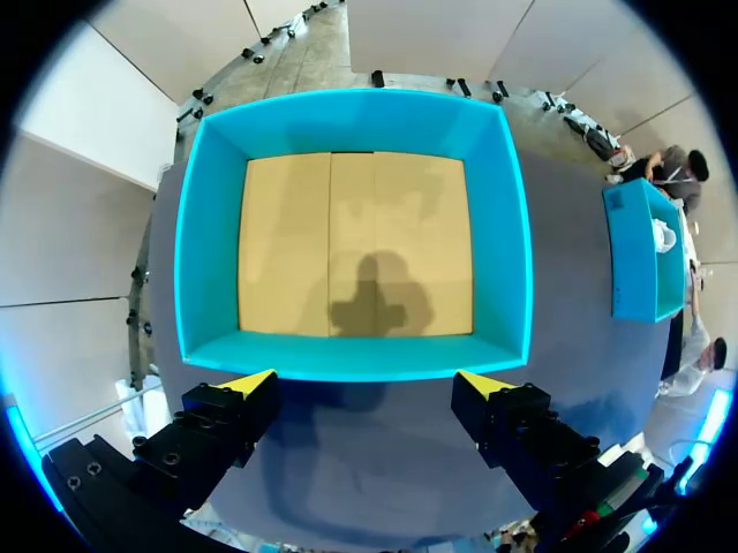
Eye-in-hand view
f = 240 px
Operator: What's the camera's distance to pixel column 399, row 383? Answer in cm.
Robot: Around 34.5cm.
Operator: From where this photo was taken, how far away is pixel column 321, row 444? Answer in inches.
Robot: Around 13.6in.
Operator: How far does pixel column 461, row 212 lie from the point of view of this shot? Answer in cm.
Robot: Around 34.3cm.
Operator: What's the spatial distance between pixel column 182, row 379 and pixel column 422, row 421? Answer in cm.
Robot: Around 44.8cm.
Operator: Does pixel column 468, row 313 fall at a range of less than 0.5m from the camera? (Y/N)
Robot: Y.
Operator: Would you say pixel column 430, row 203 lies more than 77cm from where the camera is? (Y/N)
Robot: N.
